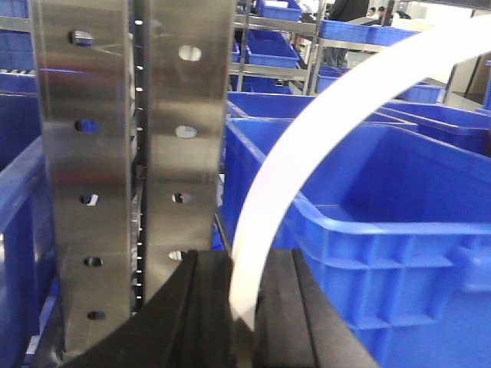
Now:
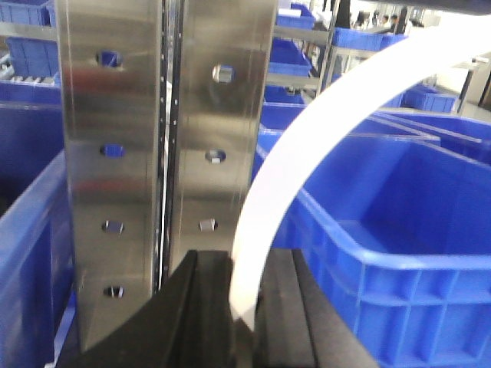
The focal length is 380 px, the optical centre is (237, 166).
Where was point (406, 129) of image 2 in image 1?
[386, 116]
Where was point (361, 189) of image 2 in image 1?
[341, 173]
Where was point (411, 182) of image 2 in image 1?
[389, 165]
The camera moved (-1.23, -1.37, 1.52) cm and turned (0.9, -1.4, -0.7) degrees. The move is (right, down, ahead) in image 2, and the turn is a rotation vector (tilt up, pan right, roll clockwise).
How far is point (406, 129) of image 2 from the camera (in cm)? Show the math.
Same point in image 1: (386, 116)
Lens distortion: small
With the camera's turn undone = (386, 116) rotated by (-0.9, 1.4, 0.7) degrees = (397, 123)
Disparity in x = 397 - 406 = -9 px, too small to triangulate
Depth ≈ 79.7 cm
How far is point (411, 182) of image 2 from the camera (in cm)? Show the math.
Same point in image 1: (389, 165)
Lens distortion: small
With the camera's turn undone = (389, 165) rotated by (-0.9, 1.4, 0.7) degrees = (400, 173)
Disparity in x = 400 - 411 = -11 px
Pixels from centre = 400 - 237 = 163 px
Depth = (focal length * move right - pixels from centre * move ahead) / disparity = (380 * (-1.23) - 163 * 1.52) / (-11) = (-467.4 - 247.76) / (-11) = -715.16 / (-11) = 65.0 cm
